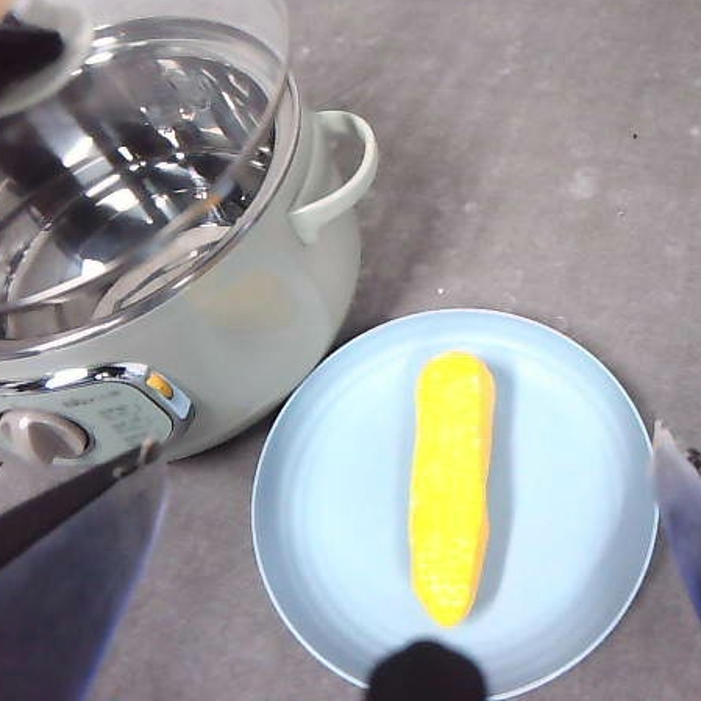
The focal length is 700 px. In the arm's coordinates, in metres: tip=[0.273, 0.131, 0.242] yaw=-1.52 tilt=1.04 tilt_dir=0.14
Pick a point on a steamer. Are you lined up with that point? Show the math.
Steamer: pixel (280, 311)
Where the gripper would land if it went straight down: (491, 697)
Offset right in the image ~ -0.090 m
Offset up in the image ~ 0.160 m
Image right, in the arm's axes = (cos(yaw), sin(yaw)) = (cos(-1.52), sin(-1.52)) = (0.051, -0.999)
Image up, in the arm's axes = (-sin(yaw), cos(yaw)) = (0.999, 0.051)
Move = offset right * image right + offset up * image up = -0.090 * (0.051, -0.999) + 0.160 * (0.999, 0.051) = (0.155, 0.098) m
Target = tip + move = (0.273, 0.131) + (0.155, 0.098) = (0.428, 0.229) m
Length of the move = sqrt(0.155**2 + 0.098**2) = 0.183 m
Lined up (within 0.02 m)? 0.183 >= 0.02, so no
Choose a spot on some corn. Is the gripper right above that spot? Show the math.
Corn: pixel (453, 484)
Where the gripper would land if it went straight down: (491, 697)
Offset right in the image ~ -0.010 m
Offset up in the image ~ 0.083 m
Image right, in the arm's axes = (cos(yaw), sin(yaw)) = (cos(-1.52), sin(-1.52)) = (0.051, -0.999)
Image up, in the arm's axes = (-sin(yaw), cos(yaw)) = (0.999, 0.051)
Move = offset right * image right + offset up * image up = -0.010 * (0.051, -0.999) + 0.083 * (0.999, 0.051) = (0.082, 0.014) m
Target = tip + move = (0.273, 0.131) + (0.082, 0.014) = (0.355, 0.145) m
Length of the move = sqrt(0.082**2 + 0.014**2) = 0.083 m
Lined up (within 0.02 m)? 0.083 >= 0.02, so no
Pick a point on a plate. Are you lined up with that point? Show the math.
Plate: pixel (575, 422)
Where the gripper would land if it went straight down: (491, 697)
Offset right in the image ~ 0.053 m
Offset up in the image ~ 0.126 m
Image right, in the arm's axes = (cos(yaw), sin(yaw)) = (cos(-1.52), sin(-1.52)) = (0.051, -0.999)
Image up, in the arm's axes = (-sin(yaw), cos(yaw)) = (0.999, 0.051)
Move = offset right * image right + offset up * image up = 0.053 * (0.051, -0.999) + 0.126 * (0.999, 0.051) = (0.129, -0.047) m
Target = tip + move = (0.273, 0.131) + (0.129, -0.047) = (0.402, 0.084) m
Length of the move = sqrt(0.129**2 + (-0.047)**2) = 0.137 m
Lined up (within 0.02 m)? 0.137 >= 0.02, so no
